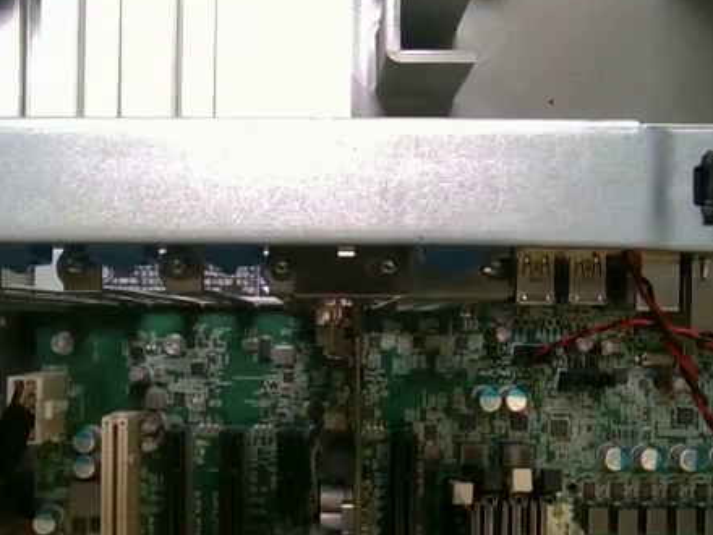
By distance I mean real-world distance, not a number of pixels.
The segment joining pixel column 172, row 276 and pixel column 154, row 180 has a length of 4.4 centimeters.
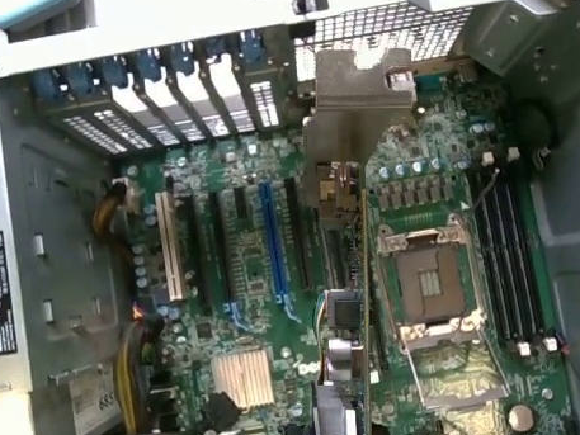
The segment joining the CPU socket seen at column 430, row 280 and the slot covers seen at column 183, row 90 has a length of 23.0 centimeters.
